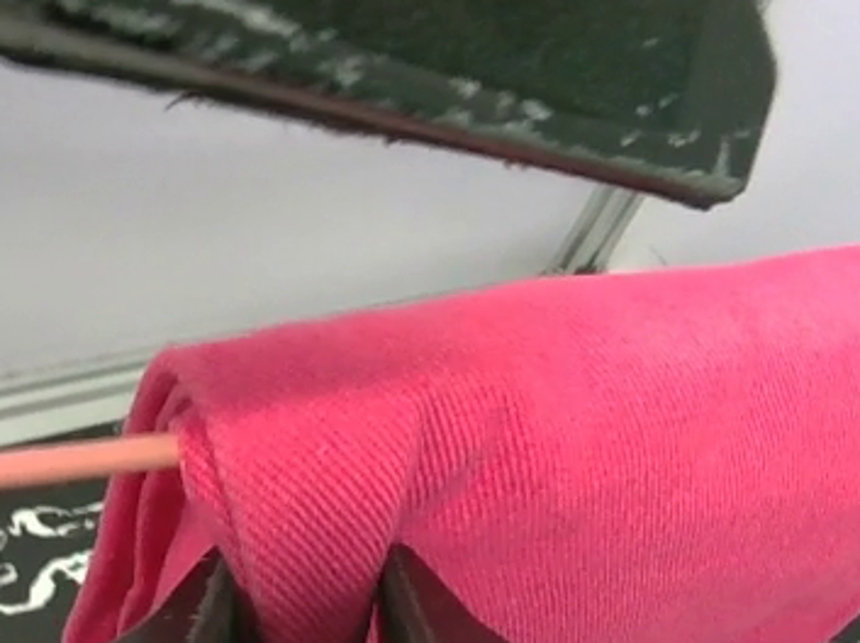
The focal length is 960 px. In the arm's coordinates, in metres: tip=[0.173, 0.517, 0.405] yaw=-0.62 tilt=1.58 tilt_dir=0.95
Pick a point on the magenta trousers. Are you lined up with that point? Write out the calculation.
Magenta trousers: pixel (629, 432)
Spot straight below the gripper: (310, 565)
Offset right in the picture: about 0.047 m
Offset up in the picture: about 0.017 m
Picture right, in the arm's axes = (cos(yaw), sin(yaw)) = (cos(-0.62), sin(-0.62)) = (0.814, -0.581)
Picture up, in the arm's axes = (-sin(yaw), cos(yaw)) = (0.581, 0.814)
Move = offset right * picture right + offset up * picture up = 0.047 * (0.814, -0.581) + 0.017 * (0.581, 0.814) = (0.048, -0.013) m
New position = tip + move = (0.173, 0.517) + (0.048, -0.013) = (0.221, 0.504) m
Length of the move = sqrt(0.048^2 + (-0.013)^2) = 0.050 m
Lined up (within 0.02 m)? 0.050 >= 0.02, so no
